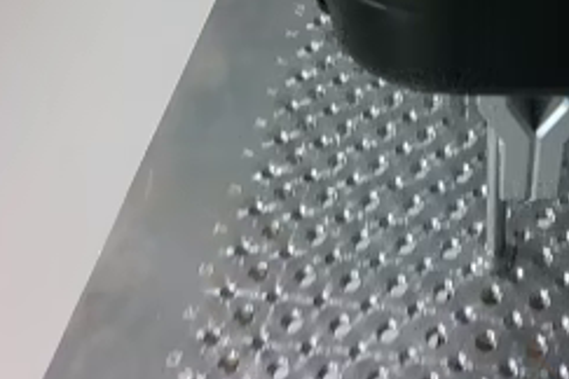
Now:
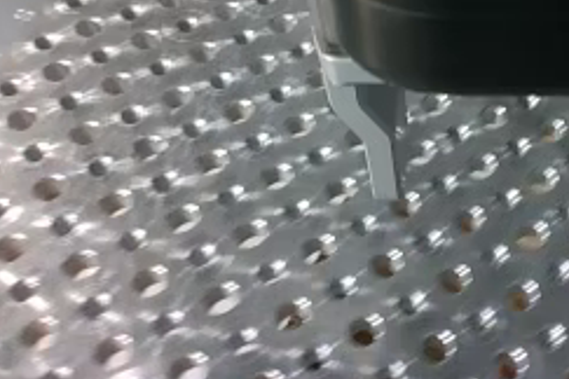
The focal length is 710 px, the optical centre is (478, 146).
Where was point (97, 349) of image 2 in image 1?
out of view
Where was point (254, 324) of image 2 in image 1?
out of view
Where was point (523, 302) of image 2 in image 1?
out of view
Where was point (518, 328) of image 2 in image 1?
out of view
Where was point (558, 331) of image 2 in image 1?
out of view
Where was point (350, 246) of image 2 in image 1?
out of view
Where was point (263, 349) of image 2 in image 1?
out of view
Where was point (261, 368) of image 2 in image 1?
out of view
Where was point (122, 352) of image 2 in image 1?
out of view
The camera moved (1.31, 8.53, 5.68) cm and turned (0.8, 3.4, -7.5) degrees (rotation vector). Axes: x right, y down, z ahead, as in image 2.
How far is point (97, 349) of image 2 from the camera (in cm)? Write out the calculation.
Same point in image 1: out of view, so can't triangulate
Estimated depth ≈ 18.4 cm
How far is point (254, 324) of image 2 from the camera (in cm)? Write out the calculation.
Same point in image 1: out of view, so can't triangulate
Estimated depth ≈ 19.3 cm
